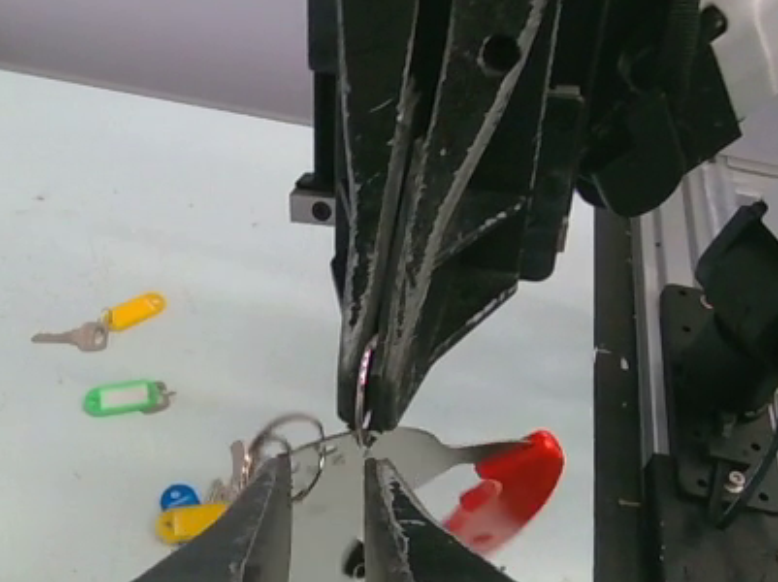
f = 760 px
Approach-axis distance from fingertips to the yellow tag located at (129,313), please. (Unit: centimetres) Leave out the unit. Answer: 31.1
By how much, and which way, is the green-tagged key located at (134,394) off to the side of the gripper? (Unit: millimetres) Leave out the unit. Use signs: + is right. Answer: -130
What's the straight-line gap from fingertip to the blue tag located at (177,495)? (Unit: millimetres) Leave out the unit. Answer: 332
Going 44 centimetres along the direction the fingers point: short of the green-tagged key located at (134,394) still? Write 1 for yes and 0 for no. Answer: 0
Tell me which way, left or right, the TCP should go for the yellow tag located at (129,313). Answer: left
